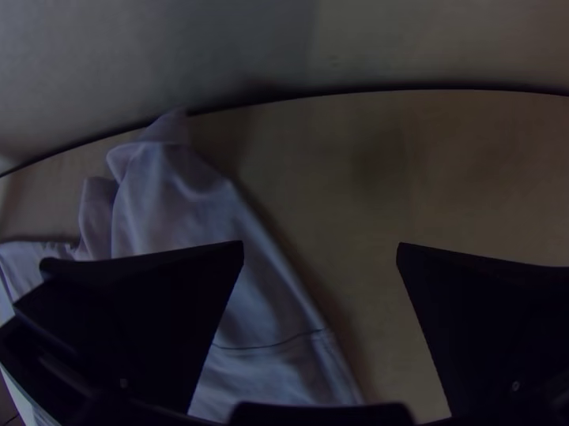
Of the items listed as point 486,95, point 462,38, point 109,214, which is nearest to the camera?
point 462,38

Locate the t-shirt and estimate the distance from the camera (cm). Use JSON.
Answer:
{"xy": [172, 197], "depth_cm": 16.0}

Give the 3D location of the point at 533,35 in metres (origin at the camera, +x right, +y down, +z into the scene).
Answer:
(0.148, -0.105, 0.083)

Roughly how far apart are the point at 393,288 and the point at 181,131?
0.161 m

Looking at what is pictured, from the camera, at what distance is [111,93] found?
0.167 metres

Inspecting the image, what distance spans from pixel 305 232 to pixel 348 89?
4.08 inches

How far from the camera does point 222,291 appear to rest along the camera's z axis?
0.312ft

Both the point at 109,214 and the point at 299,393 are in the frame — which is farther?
the point at 109,214

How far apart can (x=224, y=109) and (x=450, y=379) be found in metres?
0.202

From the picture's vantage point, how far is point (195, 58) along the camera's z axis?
0.464 feet

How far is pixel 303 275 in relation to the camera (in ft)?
0.492

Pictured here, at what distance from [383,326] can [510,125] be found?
0.507ft

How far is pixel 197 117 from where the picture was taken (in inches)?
7.08

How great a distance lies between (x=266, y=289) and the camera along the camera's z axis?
15.0 centimetres

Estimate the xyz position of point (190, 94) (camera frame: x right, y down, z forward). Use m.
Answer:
(-0.071, -0.084, 0.178)

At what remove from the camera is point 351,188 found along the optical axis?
5.87 inches

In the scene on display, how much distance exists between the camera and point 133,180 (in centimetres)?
15.8

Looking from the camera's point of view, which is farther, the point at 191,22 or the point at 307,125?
the point at 307,125
